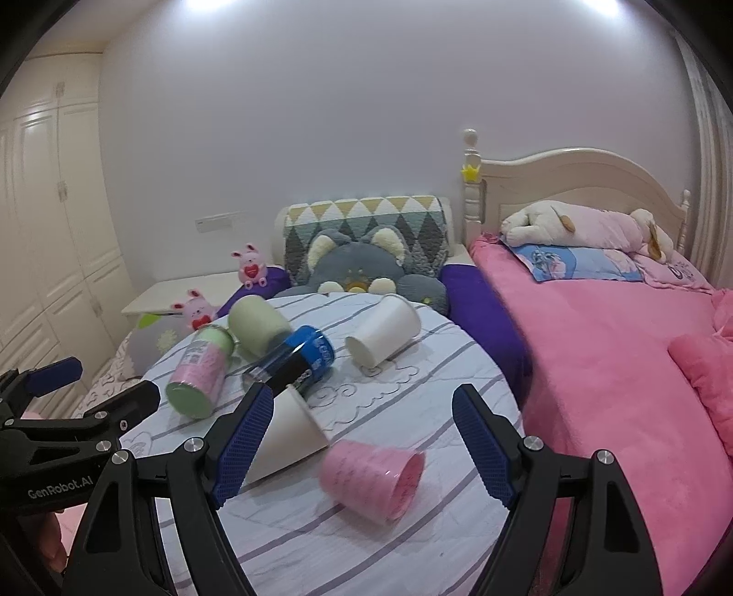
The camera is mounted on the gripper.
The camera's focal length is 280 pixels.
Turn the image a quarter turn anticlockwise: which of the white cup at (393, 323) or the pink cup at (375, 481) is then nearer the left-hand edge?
The white cup
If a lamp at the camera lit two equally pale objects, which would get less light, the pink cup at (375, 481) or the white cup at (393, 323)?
The white cup
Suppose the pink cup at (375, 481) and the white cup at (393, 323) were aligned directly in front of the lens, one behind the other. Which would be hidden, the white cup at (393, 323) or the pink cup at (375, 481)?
The white cup
